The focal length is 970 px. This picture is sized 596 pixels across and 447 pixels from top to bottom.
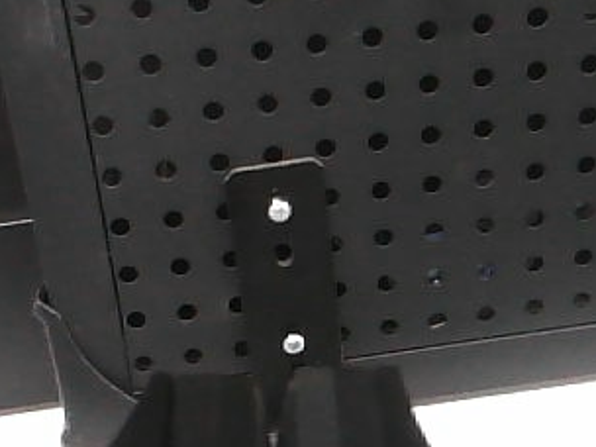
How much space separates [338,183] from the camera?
11.37 inches

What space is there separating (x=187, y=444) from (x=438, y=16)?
20.1cm

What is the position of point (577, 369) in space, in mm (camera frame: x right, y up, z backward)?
(93, -48, -326)

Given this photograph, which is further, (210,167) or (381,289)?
(381,289)

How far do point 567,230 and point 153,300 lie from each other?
130 millimetres

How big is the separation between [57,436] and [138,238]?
86mm

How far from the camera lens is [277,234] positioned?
289 millimetres

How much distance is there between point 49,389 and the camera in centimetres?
33.8

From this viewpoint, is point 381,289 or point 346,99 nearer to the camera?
point 346,99

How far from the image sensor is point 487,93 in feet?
0.929

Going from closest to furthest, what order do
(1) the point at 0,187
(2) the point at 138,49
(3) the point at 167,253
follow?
(2) the point at 138,49, (3) the point at 167,253, (1) the point at 0,187

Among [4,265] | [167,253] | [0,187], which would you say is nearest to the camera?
[167,253]

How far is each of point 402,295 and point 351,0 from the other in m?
0.095

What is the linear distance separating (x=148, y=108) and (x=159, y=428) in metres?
0.185

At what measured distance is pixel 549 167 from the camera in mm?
295

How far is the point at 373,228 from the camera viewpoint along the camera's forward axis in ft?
0.971

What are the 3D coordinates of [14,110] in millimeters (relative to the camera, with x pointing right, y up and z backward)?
(-79, 31, -266)

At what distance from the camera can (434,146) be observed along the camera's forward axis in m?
0.287

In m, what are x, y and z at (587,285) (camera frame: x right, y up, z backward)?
(0.093, -0.020, -0.314)

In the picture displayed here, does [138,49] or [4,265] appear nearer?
[138,49]

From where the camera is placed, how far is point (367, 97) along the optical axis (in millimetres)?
279

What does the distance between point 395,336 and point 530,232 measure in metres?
0.054

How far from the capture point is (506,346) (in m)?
0.319
